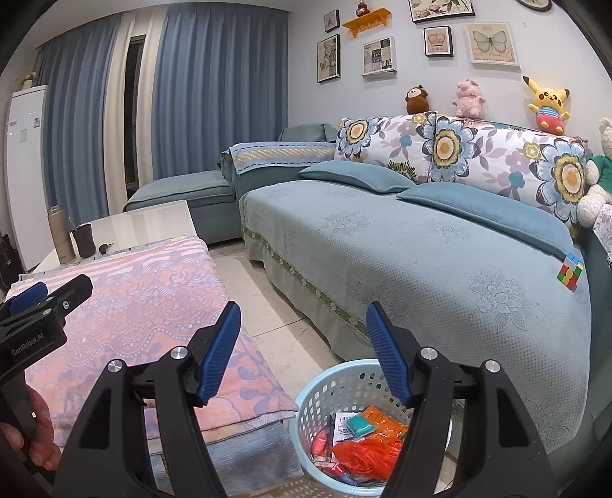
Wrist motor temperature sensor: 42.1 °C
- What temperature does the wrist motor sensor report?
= 42.1 °C.
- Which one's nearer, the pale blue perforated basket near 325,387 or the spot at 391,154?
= pale blue perforated basket near 325,387
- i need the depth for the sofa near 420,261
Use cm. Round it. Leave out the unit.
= 44
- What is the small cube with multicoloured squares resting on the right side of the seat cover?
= It is a puzzle cube resembling a Rubik's Cube.
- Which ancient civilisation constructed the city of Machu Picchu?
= Machu Picchu was constructed by the Inca civilisation.
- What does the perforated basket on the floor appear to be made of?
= Plastic.
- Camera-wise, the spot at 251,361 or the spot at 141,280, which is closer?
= spot at 251,361
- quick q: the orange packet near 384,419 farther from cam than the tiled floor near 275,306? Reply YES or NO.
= NO
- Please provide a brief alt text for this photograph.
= A robot gripper's view of a living room with a covered sofa, plush toys, framed pictures and blue-grey curtains.
